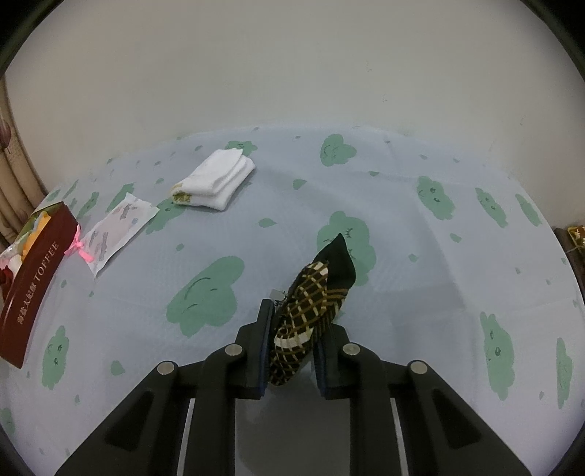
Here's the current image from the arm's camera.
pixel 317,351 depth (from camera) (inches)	3.2
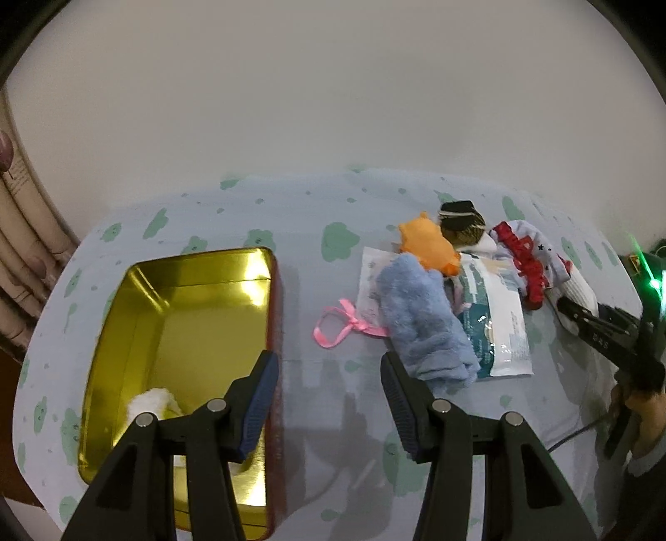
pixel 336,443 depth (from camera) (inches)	6.6
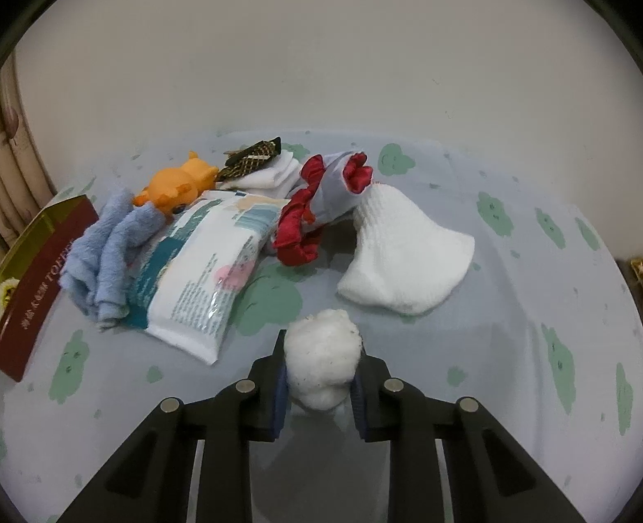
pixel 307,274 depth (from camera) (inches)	6.6
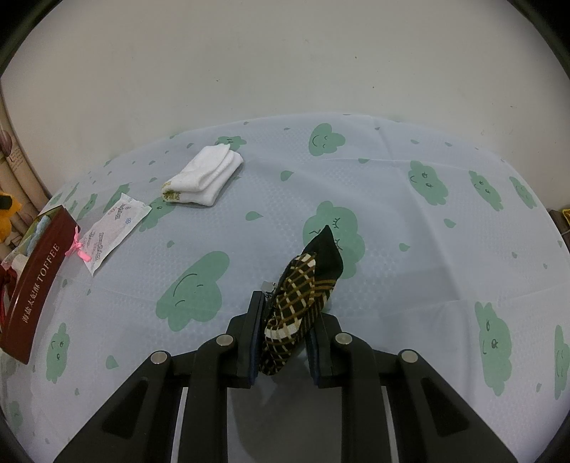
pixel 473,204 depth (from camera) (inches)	6.3
